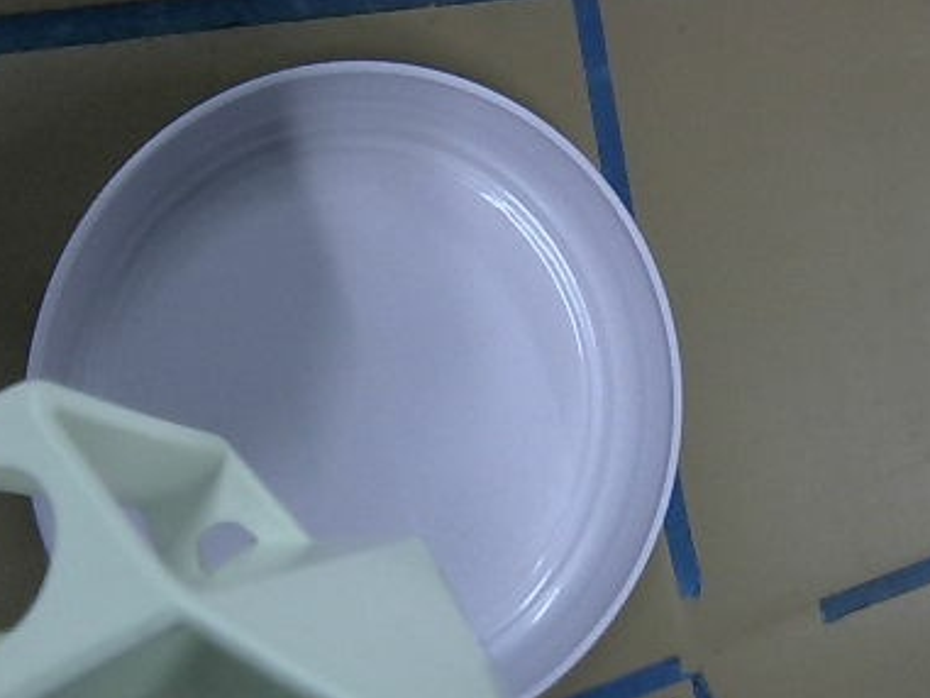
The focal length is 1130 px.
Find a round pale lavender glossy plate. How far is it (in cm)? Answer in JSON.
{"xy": [362, 274], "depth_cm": 34.0}
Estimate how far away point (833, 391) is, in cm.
42.0
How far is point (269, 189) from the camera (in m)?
0.33
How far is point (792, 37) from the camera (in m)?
0.41
